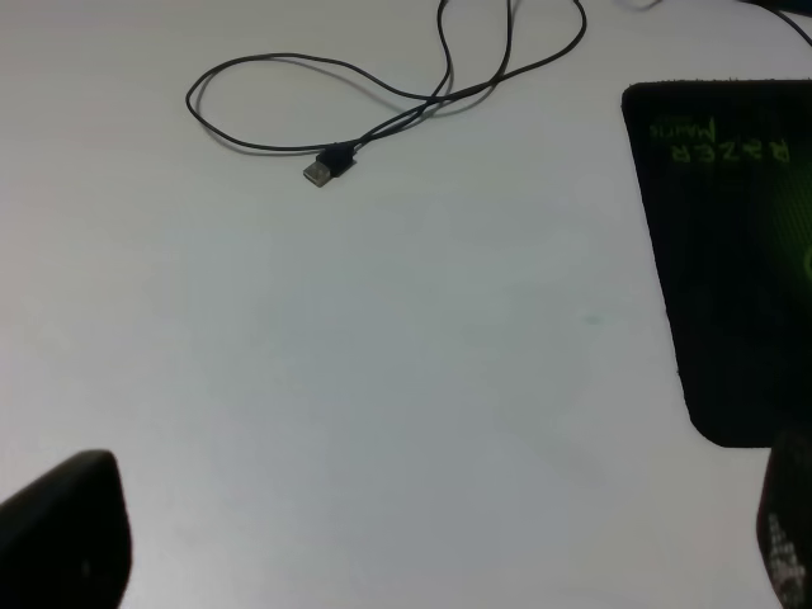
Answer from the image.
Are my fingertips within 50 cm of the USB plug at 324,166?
yes
